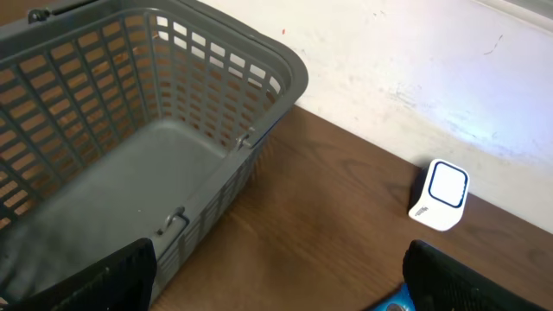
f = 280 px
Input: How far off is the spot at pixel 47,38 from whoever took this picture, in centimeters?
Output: Somewhere near 32.1 cm.
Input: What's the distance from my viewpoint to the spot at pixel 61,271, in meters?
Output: Estimated at 0.399 m.
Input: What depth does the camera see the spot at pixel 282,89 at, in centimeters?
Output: I'd estimate 37.7 cm.
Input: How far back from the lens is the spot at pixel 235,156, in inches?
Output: I'd say 10.5 in.
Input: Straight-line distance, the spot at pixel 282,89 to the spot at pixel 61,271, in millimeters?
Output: 407 mm
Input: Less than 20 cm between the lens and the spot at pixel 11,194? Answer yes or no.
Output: No
